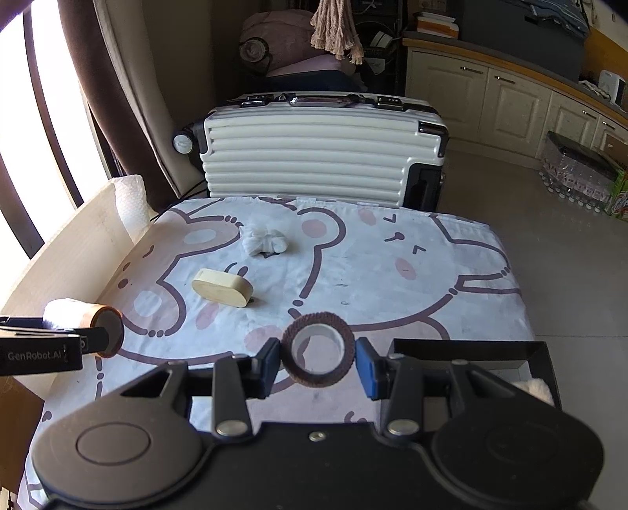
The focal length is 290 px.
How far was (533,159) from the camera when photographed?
1.095 m

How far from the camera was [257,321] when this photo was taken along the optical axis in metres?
0.383

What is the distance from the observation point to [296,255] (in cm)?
46.9

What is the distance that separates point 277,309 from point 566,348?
0.667 metres

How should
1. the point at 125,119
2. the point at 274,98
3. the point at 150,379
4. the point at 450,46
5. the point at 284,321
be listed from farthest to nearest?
the point at 450,46 > the point at 274,98 > the point at 125,119 > the point at 284,321 > the point at 150,379

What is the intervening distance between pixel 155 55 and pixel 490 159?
1383mm

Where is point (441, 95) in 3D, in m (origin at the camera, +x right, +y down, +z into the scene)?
(0.530, -0.775, 1.030)

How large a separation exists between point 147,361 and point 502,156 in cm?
154.6

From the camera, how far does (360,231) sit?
1.658 ft

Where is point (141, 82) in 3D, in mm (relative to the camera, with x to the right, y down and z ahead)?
(-329, -350, 379)

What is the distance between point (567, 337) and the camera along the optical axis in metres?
0.513

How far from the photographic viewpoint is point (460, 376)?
7.7 centimetres

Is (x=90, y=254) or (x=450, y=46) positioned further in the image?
(x=450, y=46)

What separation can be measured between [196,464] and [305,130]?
51.7 cm

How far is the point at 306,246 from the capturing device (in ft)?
1.591

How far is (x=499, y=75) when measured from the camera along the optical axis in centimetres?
87.4

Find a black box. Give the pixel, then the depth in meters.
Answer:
(538,353), 0.271 meters

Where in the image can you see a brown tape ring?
(318, 348)

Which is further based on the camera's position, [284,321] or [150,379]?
[284,321]
